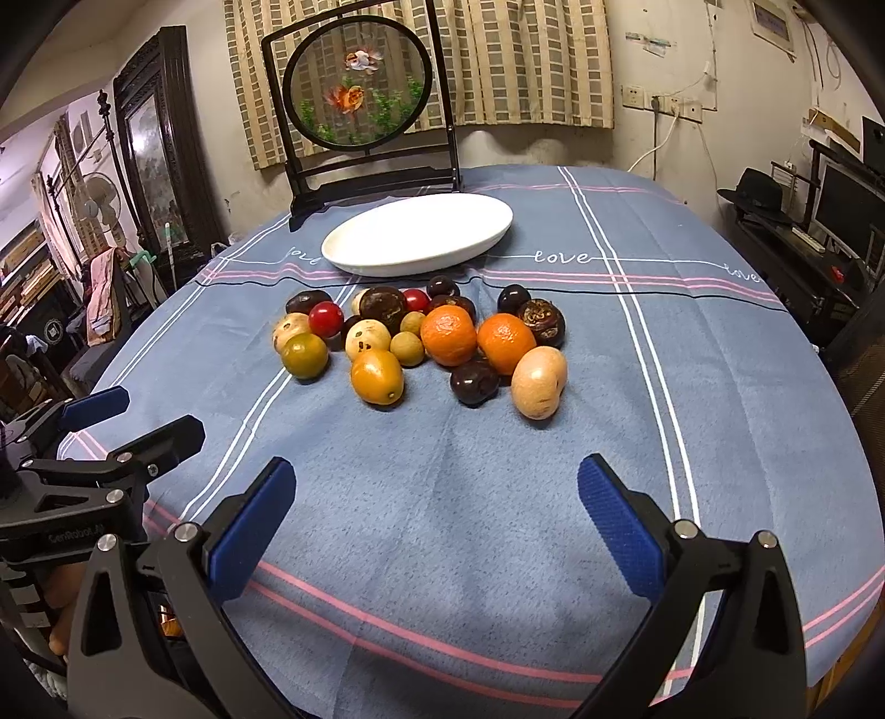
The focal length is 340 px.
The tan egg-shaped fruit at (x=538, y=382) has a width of 3.3 cm.
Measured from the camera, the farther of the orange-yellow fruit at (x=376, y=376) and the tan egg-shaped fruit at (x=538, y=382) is the orange-yellow fruit.
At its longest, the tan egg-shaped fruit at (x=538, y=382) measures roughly 4.6 cm.
